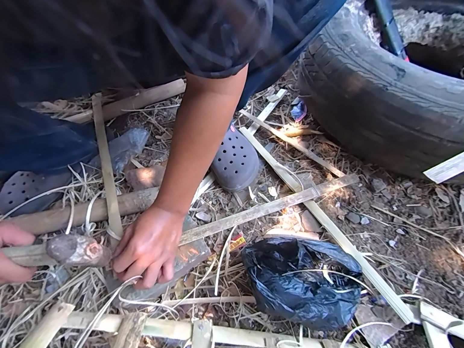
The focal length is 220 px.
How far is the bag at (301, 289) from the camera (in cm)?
36.2
